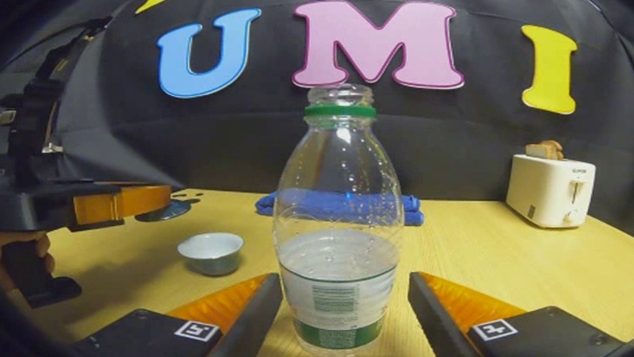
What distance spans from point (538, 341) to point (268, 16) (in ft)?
2.701

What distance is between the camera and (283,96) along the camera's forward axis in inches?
26.24

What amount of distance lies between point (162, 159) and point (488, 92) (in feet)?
3.231

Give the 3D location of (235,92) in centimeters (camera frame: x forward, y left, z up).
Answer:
(68.5, 23.1, 27.8)

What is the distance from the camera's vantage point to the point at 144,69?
0.665m

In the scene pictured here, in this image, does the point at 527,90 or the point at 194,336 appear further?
the point at 527,90

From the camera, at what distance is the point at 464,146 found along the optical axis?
1.998 feet

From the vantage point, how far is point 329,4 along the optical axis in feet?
1.829

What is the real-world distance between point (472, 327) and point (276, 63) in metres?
0.723

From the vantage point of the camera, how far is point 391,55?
0.576 m

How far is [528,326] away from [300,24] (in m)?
0.761

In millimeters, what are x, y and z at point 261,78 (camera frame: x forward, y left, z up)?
(660, 152, 308)

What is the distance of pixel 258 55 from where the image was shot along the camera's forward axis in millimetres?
641

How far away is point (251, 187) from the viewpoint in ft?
2.502

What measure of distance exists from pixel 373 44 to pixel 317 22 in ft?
0.530

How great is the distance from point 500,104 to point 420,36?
0.286 m

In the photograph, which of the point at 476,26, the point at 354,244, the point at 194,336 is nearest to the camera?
the point at 194,336

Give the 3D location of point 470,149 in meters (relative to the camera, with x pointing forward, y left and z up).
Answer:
(0.607, -0.397, 0.095)

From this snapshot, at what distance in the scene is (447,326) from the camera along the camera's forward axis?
0.077 metres

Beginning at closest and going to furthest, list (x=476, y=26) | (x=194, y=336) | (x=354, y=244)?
(x=194, y=336)
(x=354, y=244)
(x=476, y=26)

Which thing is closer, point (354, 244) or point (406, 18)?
point (354, 244)

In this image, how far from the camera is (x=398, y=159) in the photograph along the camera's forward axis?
2.158 feet
